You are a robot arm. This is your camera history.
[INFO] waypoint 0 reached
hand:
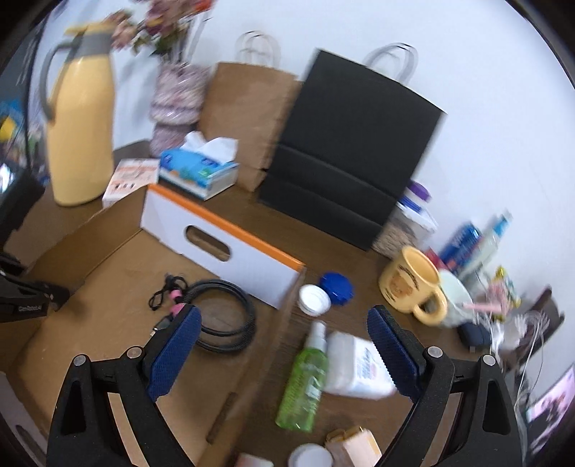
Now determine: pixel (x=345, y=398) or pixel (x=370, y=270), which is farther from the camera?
Pixel (x=370, y=270)
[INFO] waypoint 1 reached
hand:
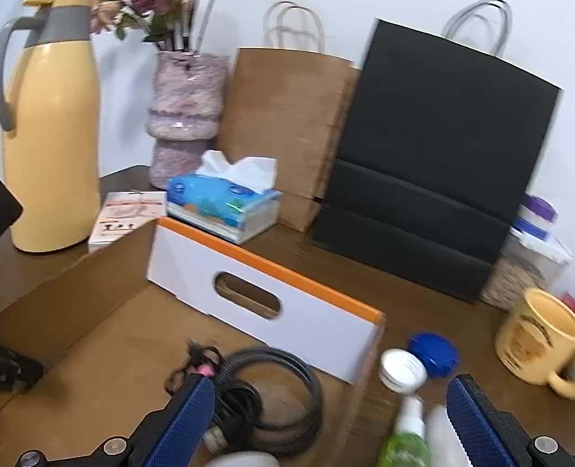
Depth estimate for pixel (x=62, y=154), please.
31.3 cm
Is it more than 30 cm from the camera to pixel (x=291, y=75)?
Yes
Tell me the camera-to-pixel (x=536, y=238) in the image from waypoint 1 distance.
34.8 cm
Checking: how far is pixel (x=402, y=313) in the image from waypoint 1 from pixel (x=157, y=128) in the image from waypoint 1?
45.3 cm
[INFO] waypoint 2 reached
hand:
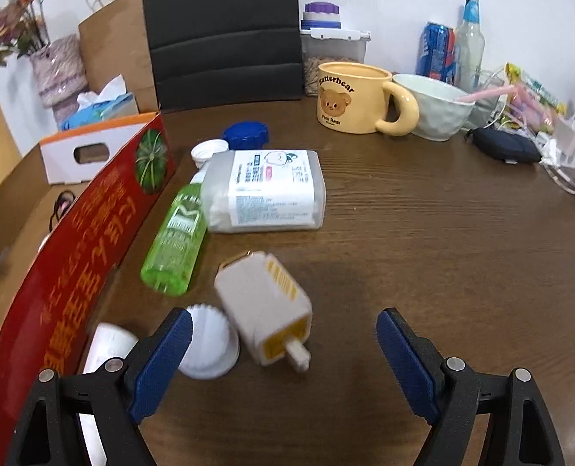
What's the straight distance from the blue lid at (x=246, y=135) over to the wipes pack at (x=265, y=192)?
13.9 cm
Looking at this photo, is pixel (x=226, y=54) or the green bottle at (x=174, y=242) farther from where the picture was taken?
Pixel (x=226, y=54)
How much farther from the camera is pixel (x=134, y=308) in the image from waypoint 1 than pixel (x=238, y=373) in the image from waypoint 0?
10.3 cm
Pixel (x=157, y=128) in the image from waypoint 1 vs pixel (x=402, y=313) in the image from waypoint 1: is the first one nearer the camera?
No
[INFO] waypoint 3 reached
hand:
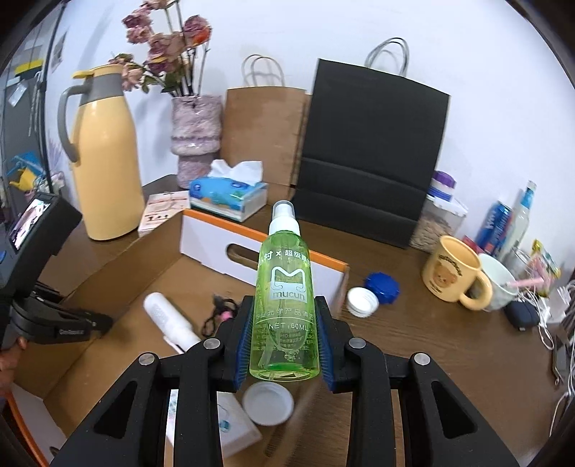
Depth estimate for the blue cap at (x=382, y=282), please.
28.8 cm
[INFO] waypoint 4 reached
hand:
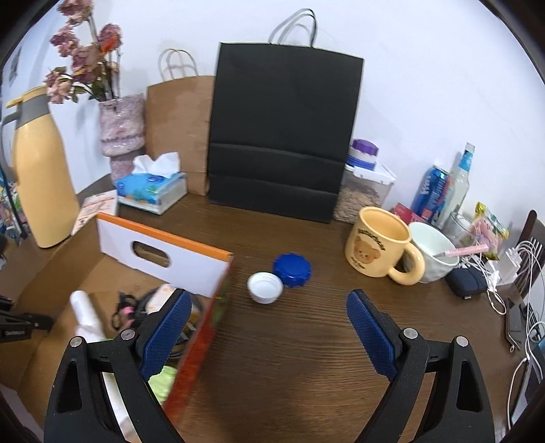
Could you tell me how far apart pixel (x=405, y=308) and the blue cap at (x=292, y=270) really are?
18.3 cm
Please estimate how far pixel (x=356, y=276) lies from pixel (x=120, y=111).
58.5 cm
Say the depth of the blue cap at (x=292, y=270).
27.1 cm
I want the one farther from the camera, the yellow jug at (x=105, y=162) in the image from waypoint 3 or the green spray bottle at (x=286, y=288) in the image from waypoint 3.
The yellow jug
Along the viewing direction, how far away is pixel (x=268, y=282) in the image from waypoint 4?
25.1 cm
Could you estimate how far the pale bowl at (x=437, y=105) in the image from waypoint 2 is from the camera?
25.1 cm
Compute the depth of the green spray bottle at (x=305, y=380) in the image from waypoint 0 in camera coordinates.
17.4 cm
